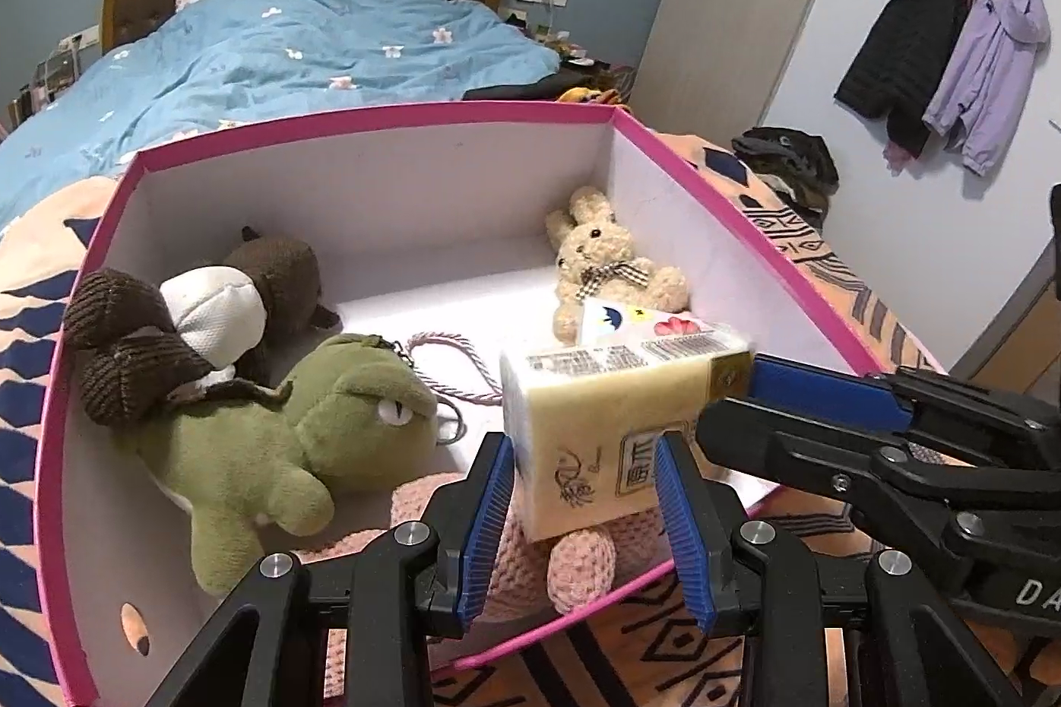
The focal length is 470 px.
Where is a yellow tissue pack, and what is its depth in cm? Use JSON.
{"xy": [586, 413], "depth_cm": 11.0}
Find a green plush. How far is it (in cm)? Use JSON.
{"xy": [244, 457], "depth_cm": 11.6}
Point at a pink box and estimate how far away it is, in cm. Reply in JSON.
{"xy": [422, 207], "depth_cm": 26.2}
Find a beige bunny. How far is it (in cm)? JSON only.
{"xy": [599, 261], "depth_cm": 27.2}
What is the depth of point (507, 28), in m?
1.243
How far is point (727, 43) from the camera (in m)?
1.651
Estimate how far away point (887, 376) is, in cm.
13.2
